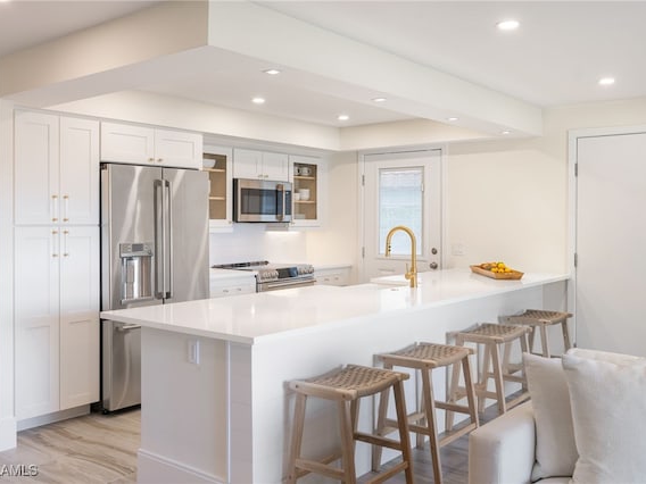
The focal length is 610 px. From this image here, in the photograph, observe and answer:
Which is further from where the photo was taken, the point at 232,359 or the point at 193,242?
the point at 193,242

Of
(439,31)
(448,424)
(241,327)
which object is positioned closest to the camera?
(241,327)

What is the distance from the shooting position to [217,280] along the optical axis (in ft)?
16.6

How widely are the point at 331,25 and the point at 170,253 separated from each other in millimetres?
2259

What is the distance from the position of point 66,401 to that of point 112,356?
1.34 feet

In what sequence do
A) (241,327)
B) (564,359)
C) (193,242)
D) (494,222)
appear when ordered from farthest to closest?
(494,222) → (193,242) → (241,327) → (564,359)

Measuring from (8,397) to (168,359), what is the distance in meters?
1.52

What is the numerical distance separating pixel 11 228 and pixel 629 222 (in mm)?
4568

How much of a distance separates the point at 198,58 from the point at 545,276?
11.4 feet

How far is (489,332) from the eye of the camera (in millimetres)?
3943

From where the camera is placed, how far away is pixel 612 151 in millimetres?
5043

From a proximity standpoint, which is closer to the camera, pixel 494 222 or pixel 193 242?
pixel 193 242

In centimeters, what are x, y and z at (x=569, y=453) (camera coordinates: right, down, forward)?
(85, 73, 213)

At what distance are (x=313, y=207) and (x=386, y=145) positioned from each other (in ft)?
3.54

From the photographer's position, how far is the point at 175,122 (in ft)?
15.5

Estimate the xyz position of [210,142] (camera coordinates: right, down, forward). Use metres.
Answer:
(-0.99, -0.88, 5.45)

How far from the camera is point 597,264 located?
203 inches

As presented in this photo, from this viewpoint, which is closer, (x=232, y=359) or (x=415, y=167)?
(x=232, y=359)

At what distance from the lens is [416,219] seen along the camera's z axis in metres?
6.14

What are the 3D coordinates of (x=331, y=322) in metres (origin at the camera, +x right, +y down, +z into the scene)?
(0.04, 0.36, 2.74)

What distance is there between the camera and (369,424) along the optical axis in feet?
10.8

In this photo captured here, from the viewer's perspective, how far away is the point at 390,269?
20.8 ft

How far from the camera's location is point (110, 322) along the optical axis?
427 centimetres
